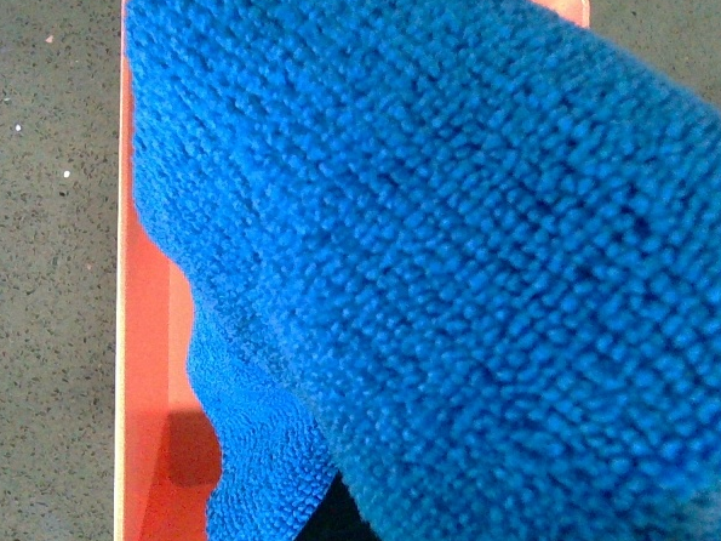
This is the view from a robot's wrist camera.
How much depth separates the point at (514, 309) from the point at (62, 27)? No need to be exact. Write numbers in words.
Twenty-three centimetres
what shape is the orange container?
it looks rectangular, with straight sides.
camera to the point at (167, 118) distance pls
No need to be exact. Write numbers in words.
Seven centimetres
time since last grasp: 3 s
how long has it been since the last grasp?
it's been 3 seconds since the last grasp.
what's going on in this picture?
a fuzzy blue cloth fills much of the view, hanging over an orange-red bin or tray on a speckled grey surface.
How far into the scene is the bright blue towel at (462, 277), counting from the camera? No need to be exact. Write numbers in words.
Six centimetres
